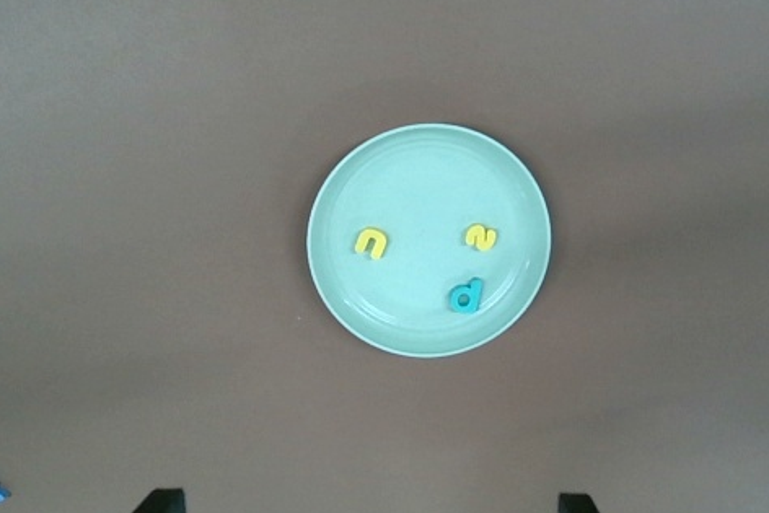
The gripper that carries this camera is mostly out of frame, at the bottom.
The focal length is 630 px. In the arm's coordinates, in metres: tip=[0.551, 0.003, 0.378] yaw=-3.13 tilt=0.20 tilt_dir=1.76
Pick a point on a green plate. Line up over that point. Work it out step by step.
Green plate: pixel (445, 287)
Spot straight below the gripper: (384, 208)
Gap right in the picture ≈ 0.051 m
Gap up in the picture ≈ -0.071 m
Picture right, in the arm's axes = (cos(yaw), sin(yaw)) = (cos(-3.13), sin(-3.13)) = (-1.000, -0.012)
Picture up, in the arm's axes = (-sin(yaw), cos(yaw)) = (0.012, -1.000)
Move = gap right · picture right + gap up · picture up = 0.051 · (-1.000, -0.012) + (-0.071) · (0.012, -1.000) = (-0.052, 0.070) m
Target = tip + move = (0.551, 0.003) + (-0.052, 0.070) = (0.499, 0.073) m
Length of the move = √((-0.052)² + 0.070²) = 0.087 m
Lined up before the move (within 0.02 m)? 0.087 ≥ 0.02, so no
